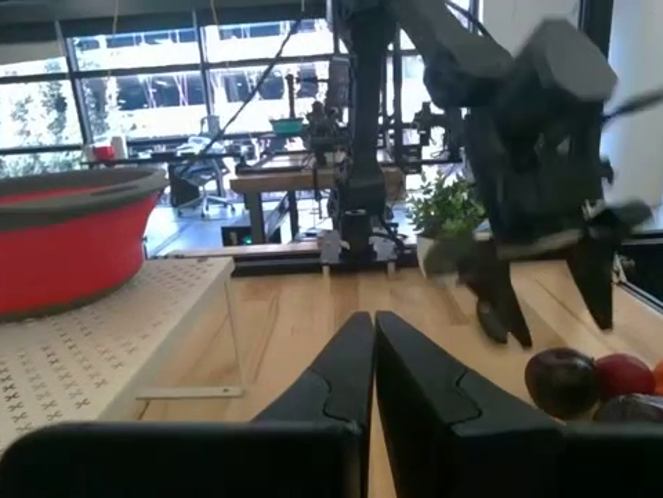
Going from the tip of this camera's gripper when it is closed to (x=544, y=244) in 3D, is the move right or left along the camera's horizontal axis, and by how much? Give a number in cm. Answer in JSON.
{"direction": "right", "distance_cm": 16.5}

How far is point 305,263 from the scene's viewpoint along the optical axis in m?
0.756

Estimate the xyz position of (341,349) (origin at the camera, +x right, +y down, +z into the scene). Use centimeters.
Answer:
(0.2, 1.8, 8.2)

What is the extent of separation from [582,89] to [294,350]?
0.372 m

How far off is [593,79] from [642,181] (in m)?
4.268

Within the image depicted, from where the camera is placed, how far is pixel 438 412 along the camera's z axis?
60 mm

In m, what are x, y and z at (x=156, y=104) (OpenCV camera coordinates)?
(-1.666, -1.374, 4.280)

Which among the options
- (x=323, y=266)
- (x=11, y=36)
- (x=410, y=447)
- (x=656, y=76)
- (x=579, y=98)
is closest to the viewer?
(x=410, y=447)

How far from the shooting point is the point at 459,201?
61.9 cm

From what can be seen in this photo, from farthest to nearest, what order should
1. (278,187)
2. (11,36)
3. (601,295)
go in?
(11,36), (278,187), (601,295)

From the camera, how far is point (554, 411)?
1.190ft

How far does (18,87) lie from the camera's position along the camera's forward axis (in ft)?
13.874

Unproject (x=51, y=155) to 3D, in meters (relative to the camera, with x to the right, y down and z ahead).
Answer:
(-2.734, -0.910, 4.379)

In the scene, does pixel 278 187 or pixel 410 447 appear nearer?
pixel 410 447

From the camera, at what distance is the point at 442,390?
6.6 cm

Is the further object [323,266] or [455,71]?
[323,266]

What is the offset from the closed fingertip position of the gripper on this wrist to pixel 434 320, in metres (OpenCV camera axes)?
(0.117, 0.069, 0.446)

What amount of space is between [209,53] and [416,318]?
428.1cm

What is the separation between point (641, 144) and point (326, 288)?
4090 mm

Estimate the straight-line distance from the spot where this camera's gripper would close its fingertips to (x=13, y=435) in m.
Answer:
0.172

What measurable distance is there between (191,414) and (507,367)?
12.23 inches

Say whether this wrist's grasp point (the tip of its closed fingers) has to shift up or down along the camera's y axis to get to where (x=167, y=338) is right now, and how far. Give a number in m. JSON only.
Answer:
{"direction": "down", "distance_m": 0.033}

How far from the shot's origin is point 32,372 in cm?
23.4

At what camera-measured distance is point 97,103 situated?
428.1 centimetres

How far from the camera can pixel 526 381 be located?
386mm

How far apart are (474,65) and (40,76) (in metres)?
4.997

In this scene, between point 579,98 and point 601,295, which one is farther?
point 601,295
